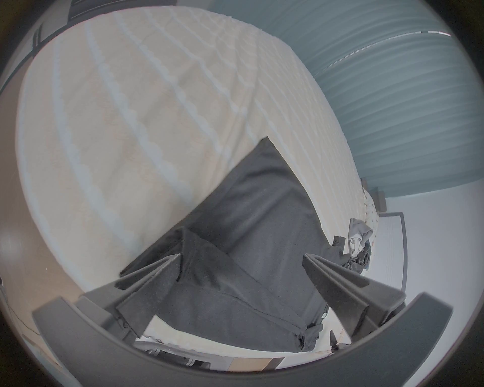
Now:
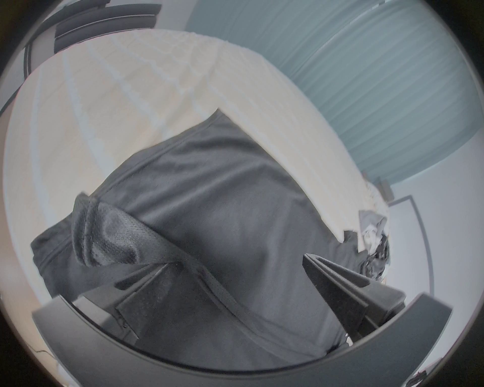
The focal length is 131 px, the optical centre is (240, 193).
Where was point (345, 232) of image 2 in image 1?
[335, 237]
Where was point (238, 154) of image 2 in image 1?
[277, 180]
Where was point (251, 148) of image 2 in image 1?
[285, 173]
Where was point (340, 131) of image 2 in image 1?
[351, 137]
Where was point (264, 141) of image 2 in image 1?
[292, 163]
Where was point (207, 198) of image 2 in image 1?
[258, 217]
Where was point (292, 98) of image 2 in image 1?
[315, 104]
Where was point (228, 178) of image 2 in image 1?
[270, 201]
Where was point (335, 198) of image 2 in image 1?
[333, 209]
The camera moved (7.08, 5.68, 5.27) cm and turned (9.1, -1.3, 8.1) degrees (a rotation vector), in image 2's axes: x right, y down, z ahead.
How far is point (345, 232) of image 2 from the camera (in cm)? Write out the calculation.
In image 1: (335, 237)
Lens distortion: too large to triangulate
Estimated depth: about 29.9 cm
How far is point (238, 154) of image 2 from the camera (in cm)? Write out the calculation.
In image 1: (277, 180)
Lens distortion: small
Without the rotation = (277, 180) rotated by (-9.1, 1.3, -8.1) degrees = (279, 195)
Shift in x = 279 - 238 = 41 px
Pixels from centre = 279 - 240 = 39 px
Depth = (focal length * move right - pixels from centre * move ahead) / shift = (131 * 7.08 - 39 * 5.27) / 41 = (927.48 - 205.53) / 41 = 721.95 / 41 = 17.6 cm
